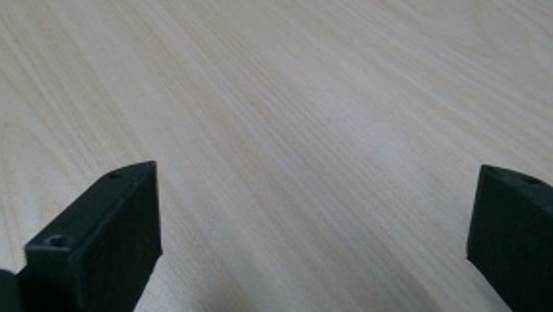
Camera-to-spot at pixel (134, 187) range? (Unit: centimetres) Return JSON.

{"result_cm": 8.2}

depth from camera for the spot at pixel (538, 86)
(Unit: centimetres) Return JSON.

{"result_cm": 15.0}

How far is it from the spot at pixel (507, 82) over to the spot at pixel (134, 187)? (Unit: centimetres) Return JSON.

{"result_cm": 13.5}

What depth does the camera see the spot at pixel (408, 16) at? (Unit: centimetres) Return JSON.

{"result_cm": 17.5}

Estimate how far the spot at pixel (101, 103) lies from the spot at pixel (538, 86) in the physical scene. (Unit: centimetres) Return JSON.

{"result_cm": 16.1}

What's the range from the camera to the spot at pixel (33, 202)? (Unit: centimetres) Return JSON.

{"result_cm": 13.9}

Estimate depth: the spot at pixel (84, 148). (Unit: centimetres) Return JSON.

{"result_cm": 15.0}

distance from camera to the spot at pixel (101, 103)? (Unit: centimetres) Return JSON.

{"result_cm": 16.1}

